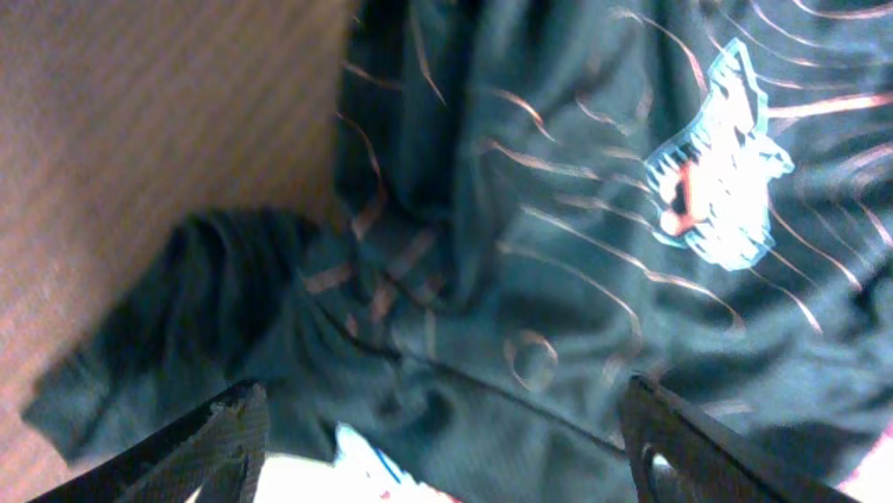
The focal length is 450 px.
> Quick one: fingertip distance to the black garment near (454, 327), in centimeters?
4.3 centimeters in a straight line.
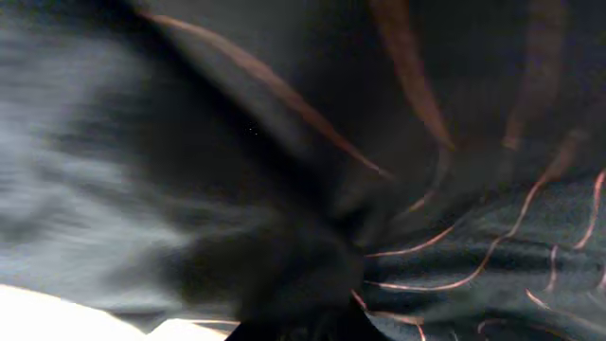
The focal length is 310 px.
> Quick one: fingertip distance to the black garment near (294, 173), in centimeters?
4.1 centimeters in a straight line.
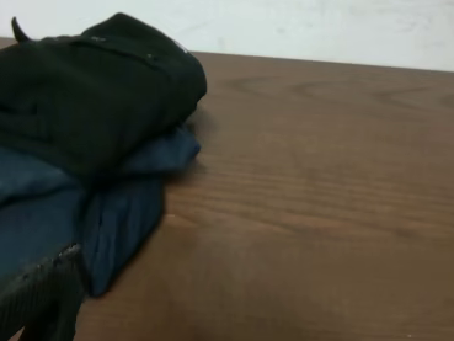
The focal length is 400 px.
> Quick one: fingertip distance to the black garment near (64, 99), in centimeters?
21.8 centimeters in a straight line.
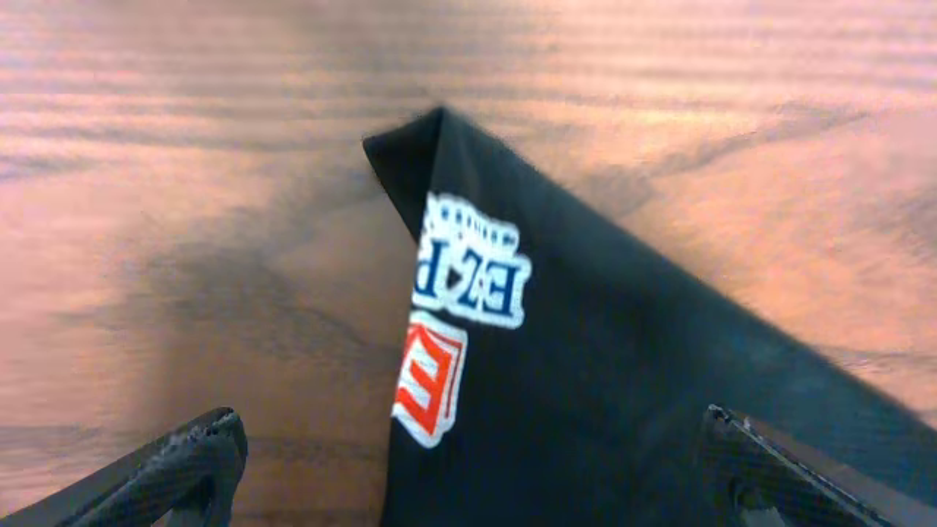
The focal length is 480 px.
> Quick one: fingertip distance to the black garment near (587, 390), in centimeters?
4.0 centimeters in a straight line.
